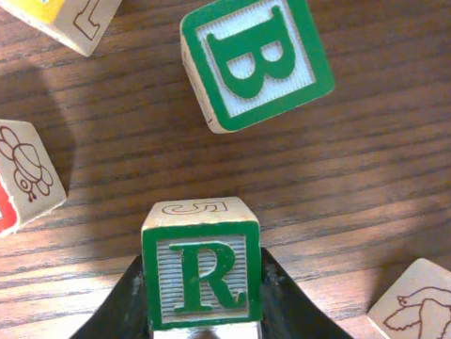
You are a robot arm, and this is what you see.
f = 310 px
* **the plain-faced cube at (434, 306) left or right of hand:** Right
